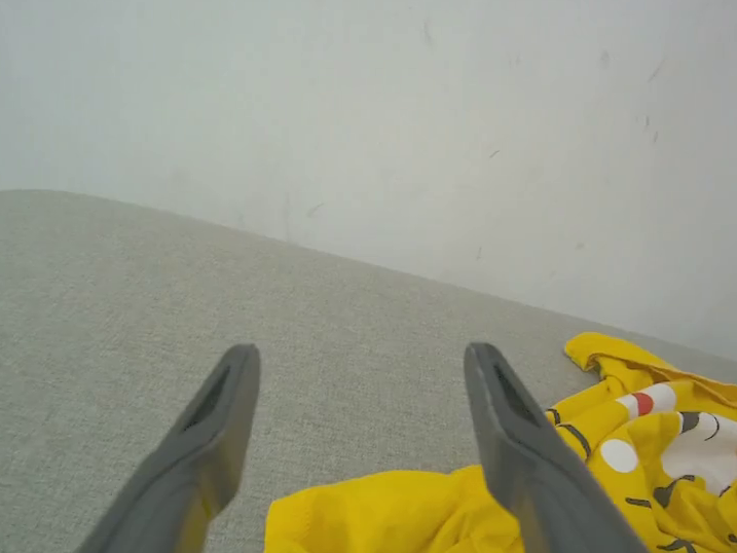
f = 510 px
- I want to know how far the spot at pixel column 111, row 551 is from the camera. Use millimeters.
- 61 mm
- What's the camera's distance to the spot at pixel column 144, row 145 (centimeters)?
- 64.6 cm
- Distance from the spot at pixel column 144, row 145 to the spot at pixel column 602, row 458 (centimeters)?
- 61.5 cm
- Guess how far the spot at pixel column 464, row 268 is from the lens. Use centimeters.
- 69.1 cm
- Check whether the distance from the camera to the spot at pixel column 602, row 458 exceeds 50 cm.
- no
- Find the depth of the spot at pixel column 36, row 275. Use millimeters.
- 357 mm
